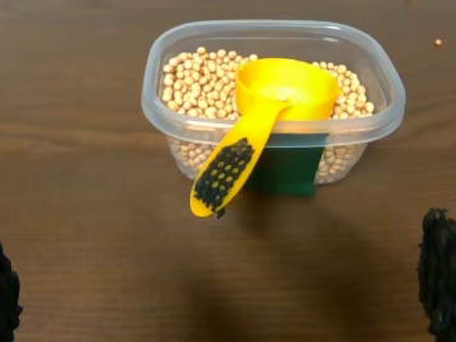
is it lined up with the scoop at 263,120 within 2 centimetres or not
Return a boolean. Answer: false
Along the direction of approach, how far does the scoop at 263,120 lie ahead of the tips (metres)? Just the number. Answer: 0.128
